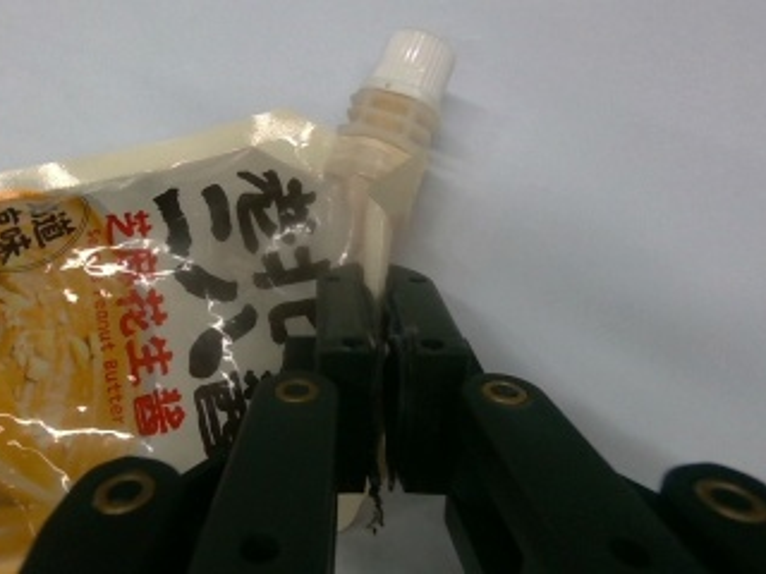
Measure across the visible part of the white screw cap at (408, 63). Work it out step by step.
Physical size ≈ 1.3 cm
Edges: (385, 55), (448, 77)
Size in pixels = √((448 - 385)² + (77 - 55)²) = 67 px
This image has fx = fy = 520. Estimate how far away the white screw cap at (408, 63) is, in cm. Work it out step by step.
Depth = focal length · physical size / size in pixels = 520 · 1.3 / 67 = 10.1 cm
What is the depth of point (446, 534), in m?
0.094
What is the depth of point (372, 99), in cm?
10.0
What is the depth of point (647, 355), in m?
0.109
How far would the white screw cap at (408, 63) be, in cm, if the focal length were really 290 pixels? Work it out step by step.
Depth = focal length · physical size / size in pixels = 290 · 1.3 / 67 = 5.6 cm
